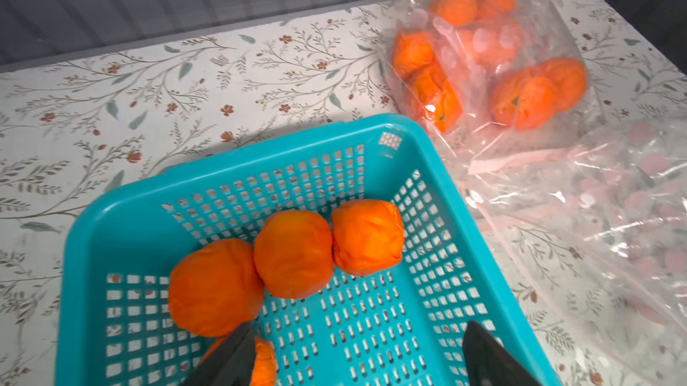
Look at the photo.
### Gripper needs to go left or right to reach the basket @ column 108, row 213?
left

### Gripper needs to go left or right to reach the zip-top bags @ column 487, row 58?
right

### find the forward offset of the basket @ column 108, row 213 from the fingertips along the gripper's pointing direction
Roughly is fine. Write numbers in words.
eight centimetres

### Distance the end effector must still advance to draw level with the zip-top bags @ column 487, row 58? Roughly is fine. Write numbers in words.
thirty-one centimetres

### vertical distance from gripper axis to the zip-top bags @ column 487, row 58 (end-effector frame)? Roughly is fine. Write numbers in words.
up eight centimetres

